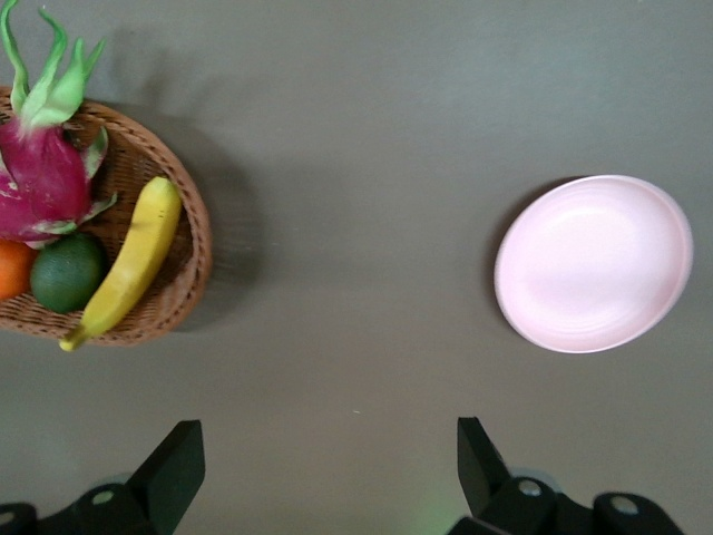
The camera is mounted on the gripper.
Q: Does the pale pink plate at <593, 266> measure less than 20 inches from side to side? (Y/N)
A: Y
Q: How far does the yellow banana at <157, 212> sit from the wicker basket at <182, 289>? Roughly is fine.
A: Looks like 3 inches.
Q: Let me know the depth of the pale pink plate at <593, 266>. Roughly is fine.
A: Close to 18 inches.
